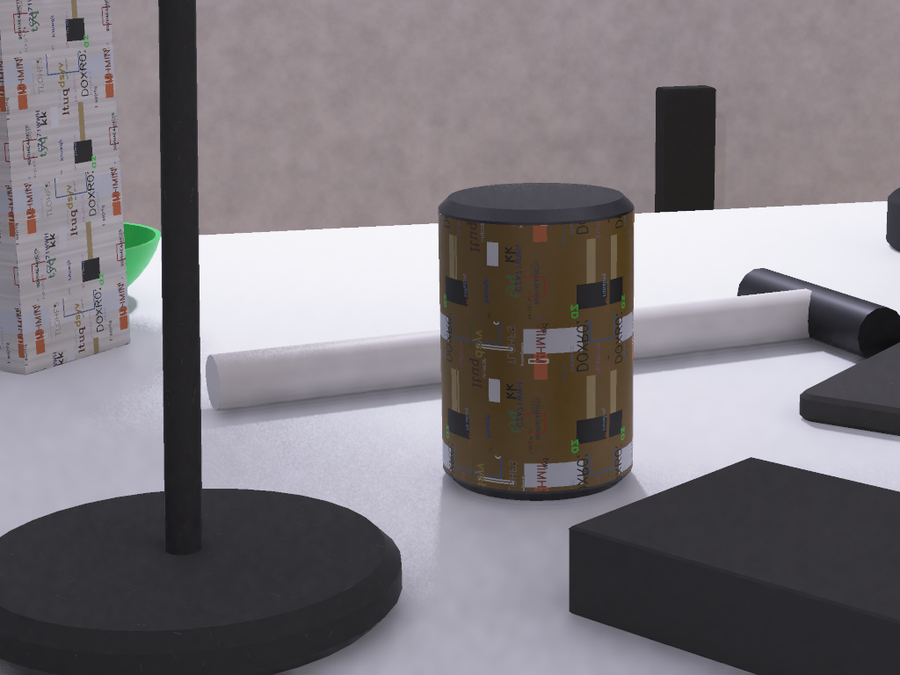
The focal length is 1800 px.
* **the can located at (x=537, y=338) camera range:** 25.7 inches
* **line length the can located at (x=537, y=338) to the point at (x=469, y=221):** 1.9 inches
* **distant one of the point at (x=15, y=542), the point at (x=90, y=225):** The point at (x=90, y=225)
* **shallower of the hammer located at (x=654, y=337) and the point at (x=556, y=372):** The point at (x=556, y=372)
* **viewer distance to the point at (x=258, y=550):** 22.6 inches
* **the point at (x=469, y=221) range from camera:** 25.8 inches
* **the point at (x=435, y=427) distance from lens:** 30.3 inches
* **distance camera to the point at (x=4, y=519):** 26.1 inches
